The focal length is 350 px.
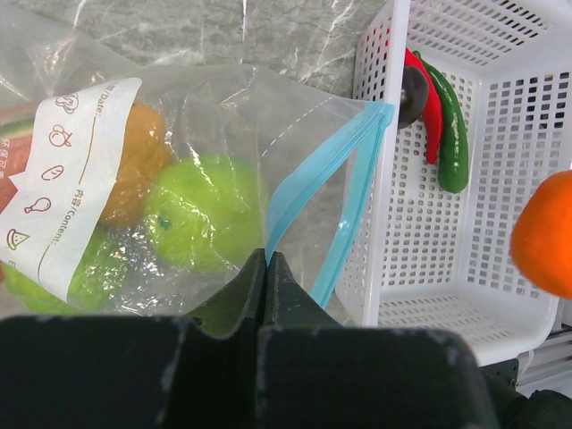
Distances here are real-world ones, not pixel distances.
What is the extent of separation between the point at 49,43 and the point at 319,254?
28.6cm

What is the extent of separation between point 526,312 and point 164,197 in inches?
15.91

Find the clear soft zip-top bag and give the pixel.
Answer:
[224, 117]

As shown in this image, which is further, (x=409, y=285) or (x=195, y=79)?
(x=409, y=285)

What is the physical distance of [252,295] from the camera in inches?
3.72

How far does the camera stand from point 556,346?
59.4 centimetres

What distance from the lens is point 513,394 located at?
435 millimetres

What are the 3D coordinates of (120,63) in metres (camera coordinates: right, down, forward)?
(-0.127, -0.119, 0.267)

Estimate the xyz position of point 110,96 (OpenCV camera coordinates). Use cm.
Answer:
(-10.8, -7.4, 21.5)

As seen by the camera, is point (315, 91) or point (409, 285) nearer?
point (315, 91)

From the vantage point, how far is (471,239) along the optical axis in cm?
44.0

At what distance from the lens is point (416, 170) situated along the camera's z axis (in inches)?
15.78

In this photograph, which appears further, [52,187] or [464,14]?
[464,14]

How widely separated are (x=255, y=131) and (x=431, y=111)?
0.197 meters

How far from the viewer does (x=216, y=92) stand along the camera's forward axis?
300 mm

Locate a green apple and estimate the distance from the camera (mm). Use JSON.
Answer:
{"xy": [201, 210], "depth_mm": 252}

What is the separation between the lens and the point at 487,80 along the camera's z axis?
42.8cm

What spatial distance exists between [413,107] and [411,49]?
101 mm

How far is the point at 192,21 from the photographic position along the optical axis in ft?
0.941
